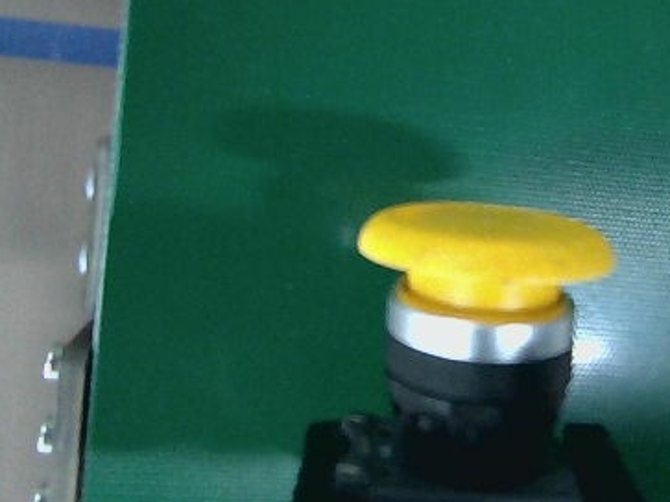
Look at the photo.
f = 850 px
How far is it from the fingertips to the yellow-capped button?
The gap is 0.05 metres.
